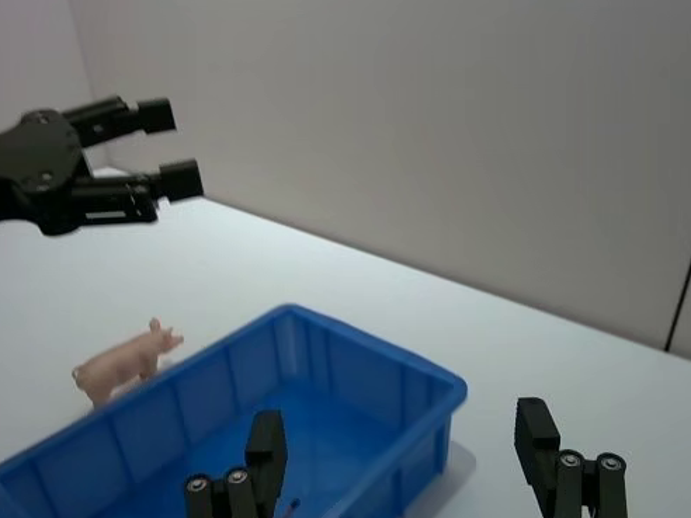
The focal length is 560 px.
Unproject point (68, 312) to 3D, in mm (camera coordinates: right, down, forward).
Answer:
(-294, 57, 603)

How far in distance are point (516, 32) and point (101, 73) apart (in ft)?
2.432

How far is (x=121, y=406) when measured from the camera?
35.9cm

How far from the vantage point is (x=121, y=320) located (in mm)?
583

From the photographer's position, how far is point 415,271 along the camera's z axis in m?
0.653

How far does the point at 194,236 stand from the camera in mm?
758

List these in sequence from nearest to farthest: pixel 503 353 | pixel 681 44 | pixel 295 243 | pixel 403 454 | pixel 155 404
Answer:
pixel 403 454 → pixel 155 404 → pixel 681 44 → pixel 503 353 → pixel 295 243

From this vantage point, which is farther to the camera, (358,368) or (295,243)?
(295,243)

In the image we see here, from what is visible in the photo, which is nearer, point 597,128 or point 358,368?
point 358,368

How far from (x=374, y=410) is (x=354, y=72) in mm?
382

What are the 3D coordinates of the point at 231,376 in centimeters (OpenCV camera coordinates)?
(-8.7, 9.1, 42.7)

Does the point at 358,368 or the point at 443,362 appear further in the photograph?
the point at 443,362

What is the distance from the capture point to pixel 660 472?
1.224ft

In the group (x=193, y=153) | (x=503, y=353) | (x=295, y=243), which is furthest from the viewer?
(x=193, y=153)

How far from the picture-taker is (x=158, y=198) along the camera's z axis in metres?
0.281

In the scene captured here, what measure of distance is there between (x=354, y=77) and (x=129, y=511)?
479mm

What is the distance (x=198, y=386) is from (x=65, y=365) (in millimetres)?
189

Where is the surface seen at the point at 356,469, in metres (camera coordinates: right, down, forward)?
(0.008, 0.151, 0.390)

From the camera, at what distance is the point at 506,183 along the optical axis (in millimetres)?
551

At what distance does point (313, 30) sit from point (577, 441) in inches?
19.96

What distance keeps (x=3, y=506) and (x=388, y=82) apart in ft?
1.631

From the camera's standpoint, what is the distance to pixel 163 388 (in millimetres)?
382

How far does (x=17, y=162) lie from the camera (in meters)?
0.273
